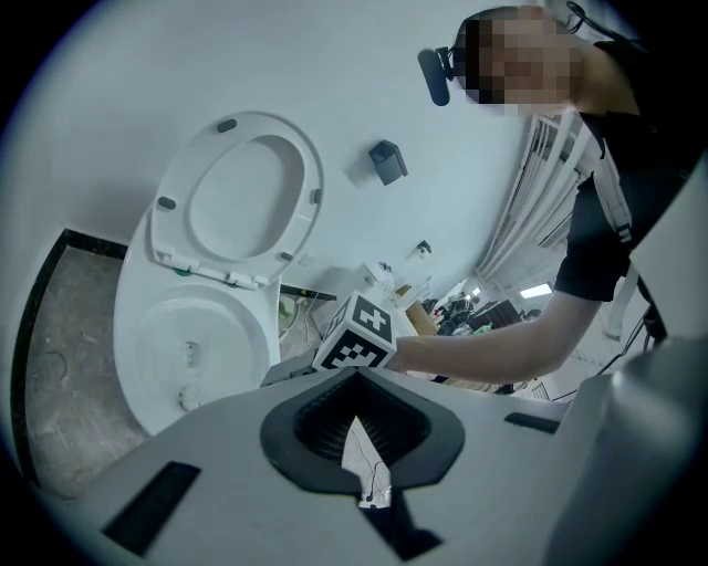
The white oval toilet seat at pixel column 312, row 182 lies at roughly 382 millimeters from the camera.
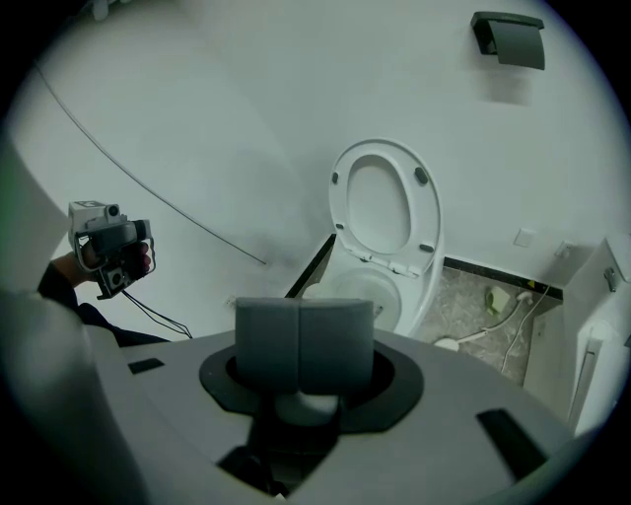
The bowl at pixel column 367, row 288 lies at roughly 643 millimeters from the camera.
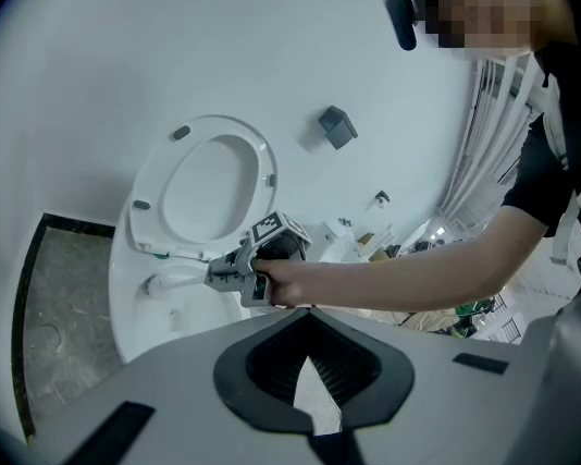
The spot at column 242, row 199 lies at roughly 478 millimeters from the camera.
